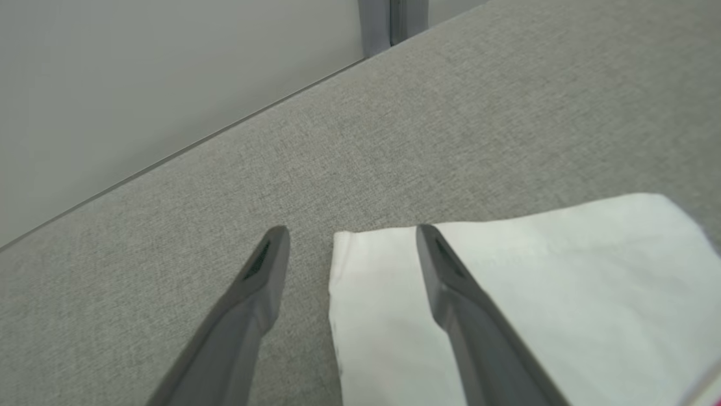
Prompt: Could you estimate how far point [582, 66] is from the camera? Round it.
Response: It's roughly 16 cm from the lens.

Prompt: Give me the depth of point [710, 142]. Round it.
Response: Somewhere near 13 cm.

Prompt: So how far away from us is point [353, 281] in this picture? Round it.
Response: Its depth is about 13 cm.

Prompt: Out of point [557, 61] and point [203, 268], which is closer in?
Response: Point [203, 268] is nearer.

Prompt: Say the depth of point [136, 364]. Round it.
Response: Estimated at 13 cm.

